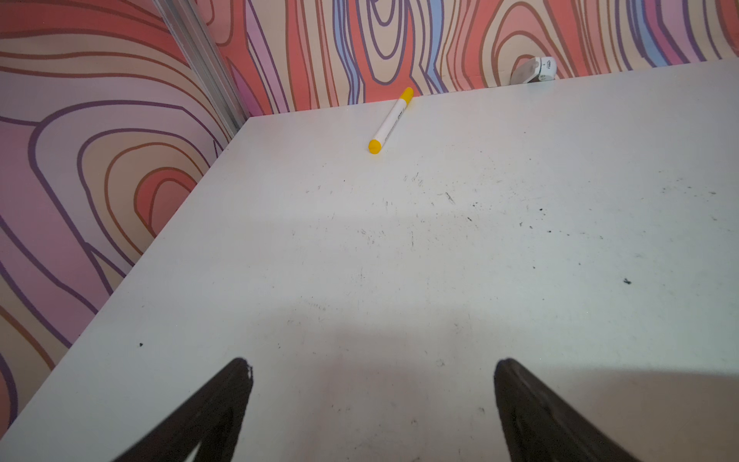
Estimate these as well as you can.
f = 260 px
[INFO] shallower of the spot at [615, 429] and the spot at [276, 60]: The spot at [615, 429].
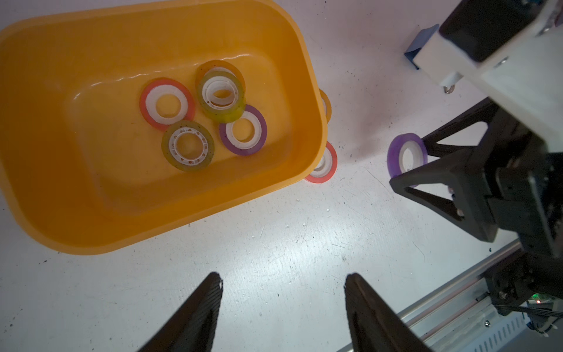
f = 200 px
[INFO] shallower of the spot at [120, 53] and the spot at [484, 325]: The spot at [120, 53].
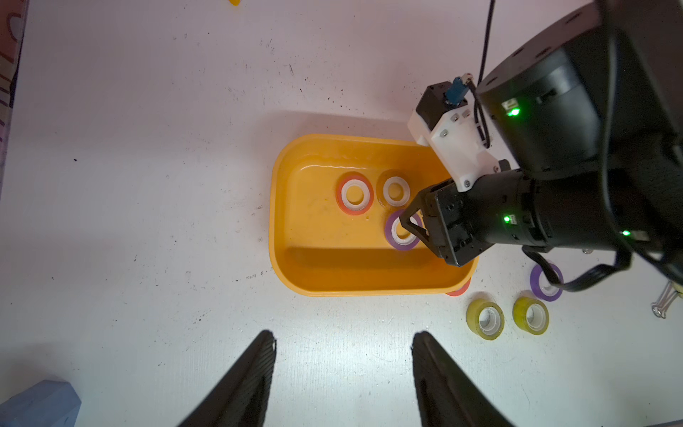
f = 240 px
[INFO] shallower of the spot at [511, 73] and the spot at [305, 160]: The spot at [511, 73].
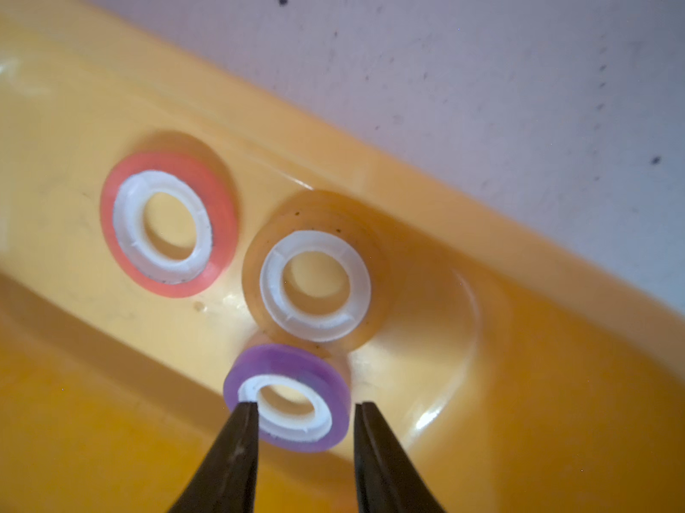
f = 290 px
[INFO] shallower of the spot at [214, 459] and the spot at [482, 314]: The spot at [214, 459].
